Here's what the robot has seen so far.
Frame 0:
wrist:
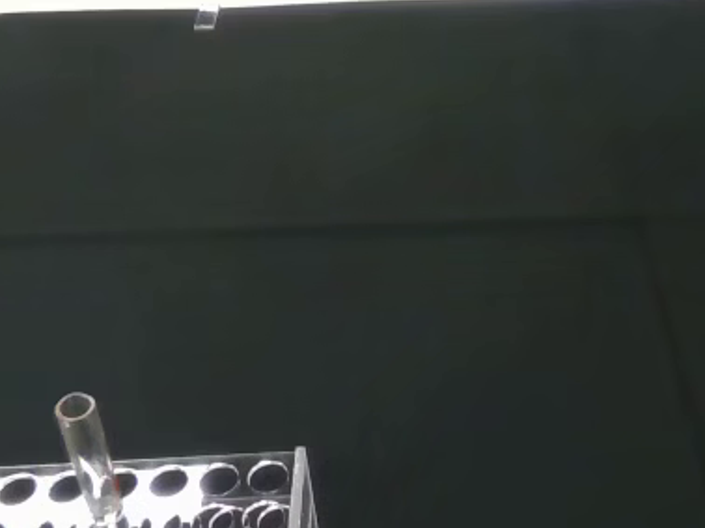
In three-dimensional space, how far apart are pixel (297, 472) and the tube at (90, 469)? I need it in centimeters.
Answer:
Straight line: 9.9 cm.
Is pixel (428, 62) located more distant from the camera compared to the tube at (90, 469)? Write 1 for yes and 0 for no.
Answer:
1
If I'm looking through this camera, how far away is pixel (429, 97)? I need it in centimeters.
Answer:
Roughly 92.9 cm from the viewpoint.
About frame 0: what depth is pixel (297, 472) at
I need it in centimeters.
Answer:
About 55.2 cm.
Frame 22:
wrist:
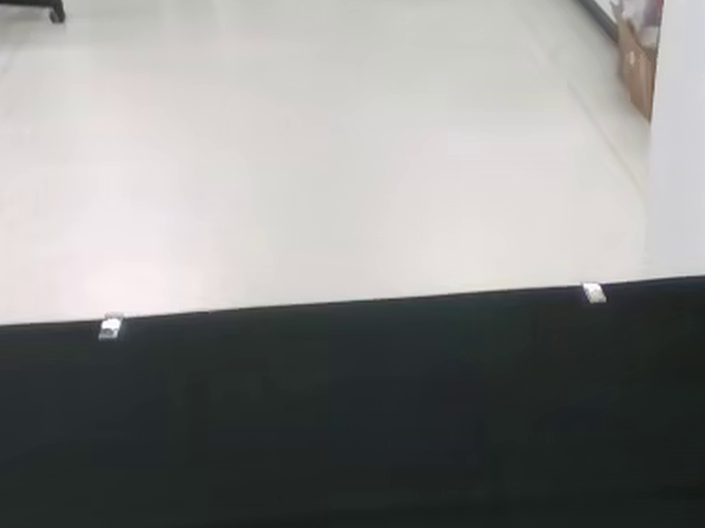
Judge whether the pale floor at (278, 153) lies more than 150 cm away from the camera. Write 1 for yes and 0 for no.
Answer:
1
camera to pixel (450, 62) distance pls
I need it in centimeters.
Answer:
394.2 cm or so.
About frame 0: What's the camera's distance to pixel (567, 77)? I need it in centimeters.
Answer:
I'd say 93.9 cm.
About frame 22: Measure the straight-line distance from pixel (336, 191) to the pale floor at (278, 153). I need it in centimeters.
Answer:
29.8 cm
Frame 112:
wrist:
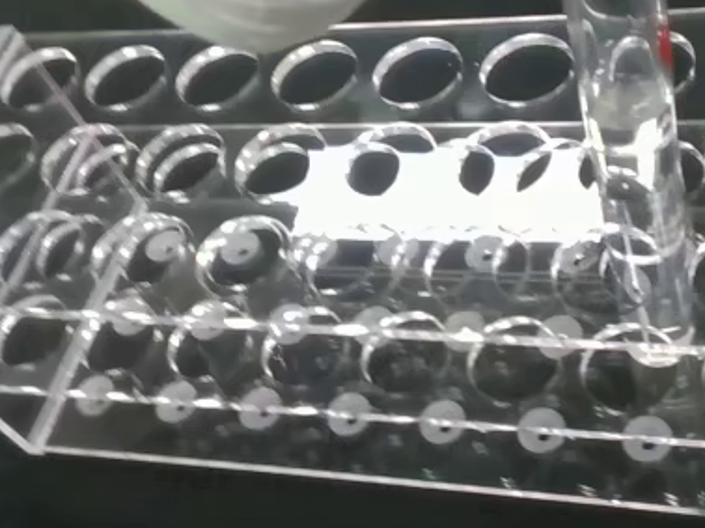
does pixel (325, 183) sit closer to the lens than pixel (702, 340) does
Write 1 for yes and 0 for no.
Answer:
0
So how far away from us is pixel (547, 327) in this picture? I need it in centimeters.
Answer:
About 22.7 cm from the camera.
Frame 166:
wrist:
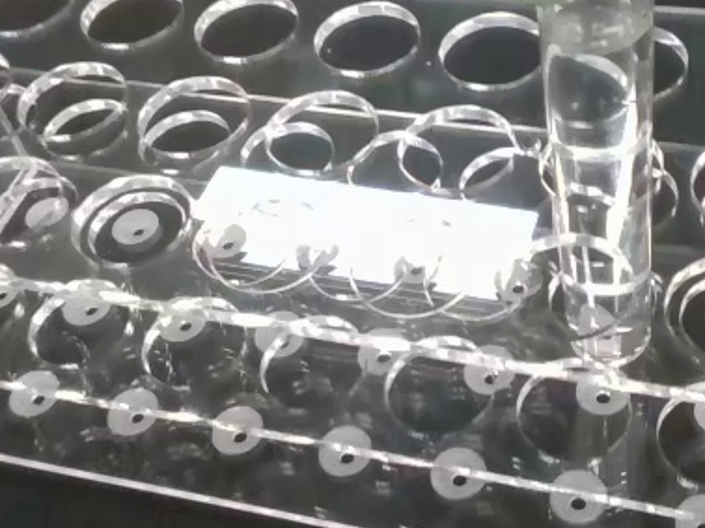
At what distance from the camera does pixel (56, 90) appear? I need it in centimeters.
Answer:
It's about 22.1 cm away.
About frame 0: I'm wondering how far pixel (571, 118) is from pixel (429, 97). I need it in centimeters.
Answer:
11.7 cm
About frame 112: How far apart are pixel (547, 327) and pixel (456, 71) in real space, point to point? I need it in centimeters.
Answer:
I get 5.8 cm.
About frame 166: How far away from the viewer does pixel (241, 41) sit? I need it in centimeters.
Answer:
It's roughly 21.9 cm from the lens.
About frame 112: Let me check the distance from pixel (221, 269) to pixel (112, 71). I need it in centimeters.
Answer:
The distance is about 5.6 cm.
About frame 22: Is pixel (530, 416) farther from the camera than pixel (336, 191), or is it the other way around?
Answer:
Farther: pixel (336, 191)
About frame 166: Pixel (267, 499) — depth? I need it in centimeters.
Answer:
22.9 cm.
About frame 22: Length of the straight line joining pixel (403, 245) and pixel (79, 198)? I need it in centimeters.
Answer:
Approximately 87.0 cm.
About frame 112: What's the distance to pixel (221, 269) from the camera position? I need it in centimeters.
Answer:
Somewhere near 25.4 cm.
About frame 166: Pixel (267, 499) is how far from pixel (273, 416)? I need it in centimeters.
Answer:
1.6 cm
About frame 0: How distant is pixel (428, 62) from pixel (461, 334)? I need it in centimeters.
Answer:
Approximately 33.6 cm.
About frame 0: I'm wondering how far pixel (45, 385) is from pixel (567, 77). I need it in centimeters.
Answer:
Straight line: 48.7 cm.
